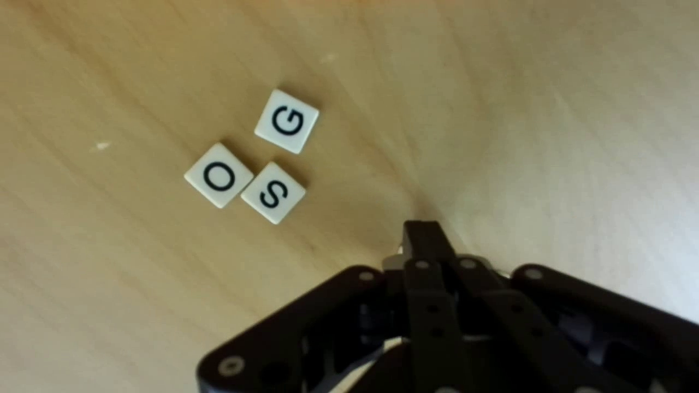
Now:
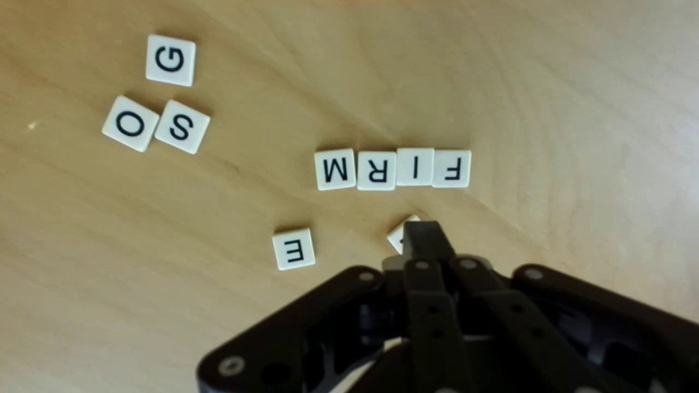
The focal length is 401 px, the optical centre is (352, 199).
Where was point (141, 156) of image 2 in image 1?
[217, 212]
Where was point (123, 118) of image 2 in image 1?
[214, 168]
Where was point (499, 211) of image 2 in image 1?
hidden
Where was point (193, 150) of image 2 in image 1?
[276, 221]
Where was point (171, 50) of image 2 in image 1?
[293, 112]
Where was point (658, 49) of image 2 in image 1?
out of view
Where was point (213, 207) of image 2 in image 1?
[274, 282]
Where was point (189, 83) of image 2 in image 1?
[298, 150]
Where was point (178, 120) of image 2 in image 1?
[273, 186]
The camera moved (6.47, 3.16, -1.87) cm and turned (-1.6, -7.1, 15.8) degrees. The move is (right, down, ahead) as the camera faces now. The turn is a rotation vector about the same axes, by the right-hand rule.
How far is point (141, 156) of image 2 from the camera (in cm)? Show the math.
Same point in image 1: (217, 212)
Lens distortion: small
With the camera's turn undone = (217, 212) rotated by (1.6, 7.1, -15.8) degrees = (277, 229)
Disparity in x = 277 − 141 = 136 px
Pixels from centre = 277 − 352 = -75 px
Depth = (focal length × move right − pixels from centre × move ahead) ÷ disparity = (401 × 6.47 − (-75) × (-1.87)) ÷ 136 = (2594.47 − 140.25) ÷ 136 = 2454.22 ÷ 136 = 18.0 cm
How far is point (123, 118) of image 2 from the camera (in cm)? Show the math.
Same point in image 1: (214, 168)
Lens distortion: small
With the camera's turn undone = (214, 168) rotated by (1.6, 7.1, -15.8) degrees = (262, 189)
Disparity in x = 262 − 123 = 139 px
Pixels from centre = 262 − 352 = -90 px
Depth = (focal length × move right − pixels from centre × move ahead) ÷ disparity = (401 × 6.47 − (-90) × (-1.87)) ÷ 139 = (2594.47 − 168.3) ÷ 139 = 2426.17 ÷ 139 = 17.5 cm
